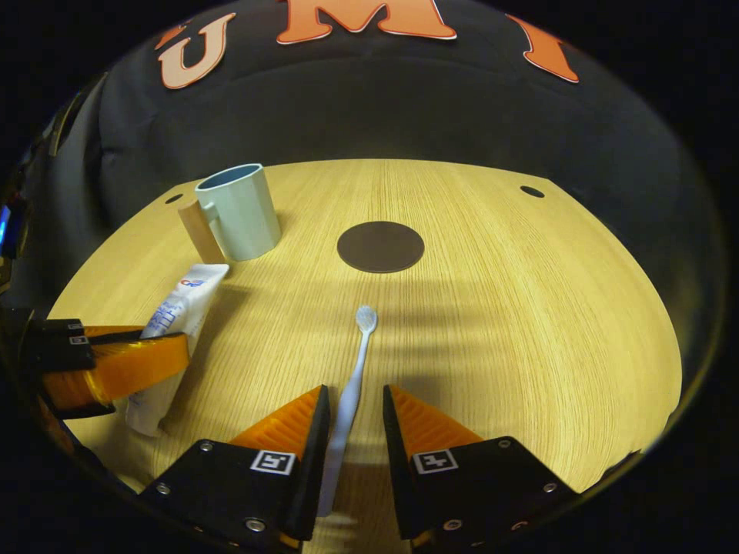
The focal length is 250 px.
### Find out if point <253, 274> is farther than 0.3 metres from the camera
No.

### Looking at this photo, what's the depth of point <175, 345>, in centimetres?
11.4 centimetres.

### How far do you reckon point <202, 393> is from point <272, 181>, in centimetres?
43.7 centimetres.

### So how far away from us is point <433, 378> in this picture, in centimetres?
15.0 centimetres.

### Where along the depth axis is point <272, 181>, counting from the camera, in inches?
16.9 inches.

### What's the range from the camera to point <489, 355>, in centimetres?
16.1 centimetres.

